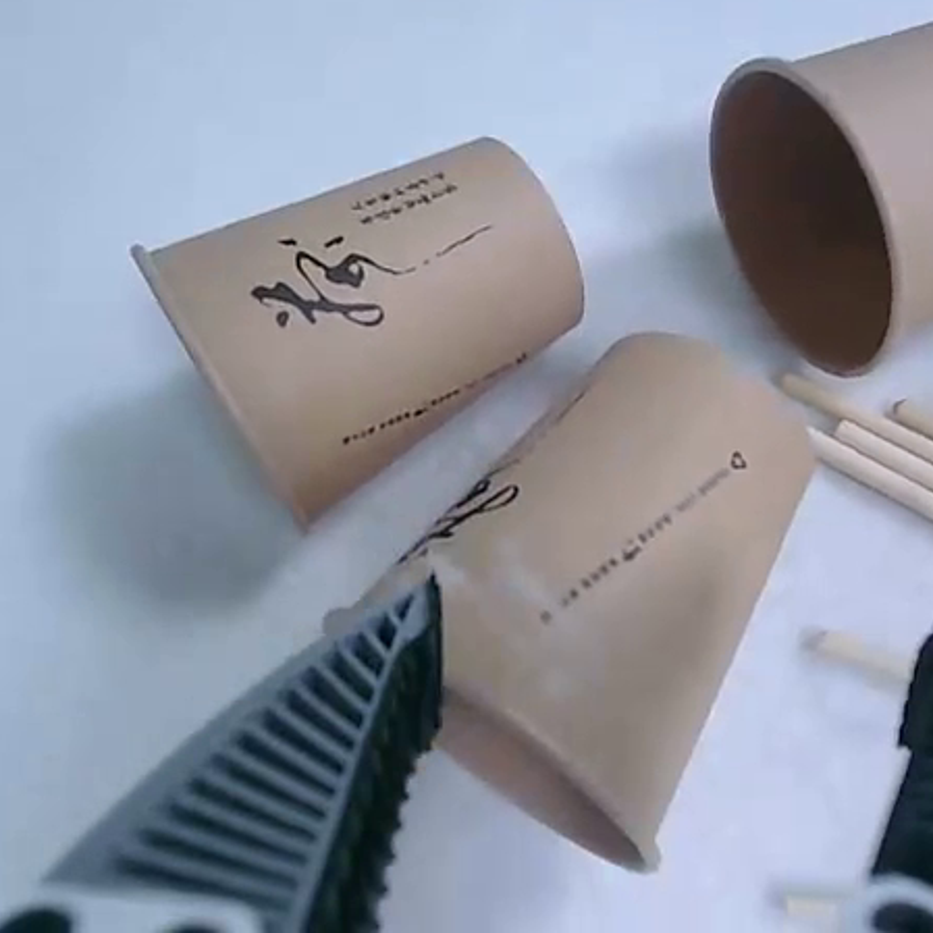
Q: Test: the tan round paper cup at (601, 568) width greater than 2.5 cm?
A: yes
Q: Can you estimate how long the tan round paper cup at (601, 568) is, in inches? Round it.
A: 4 in
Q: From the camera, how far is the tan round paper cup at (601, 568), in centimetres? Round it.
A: 16 cm
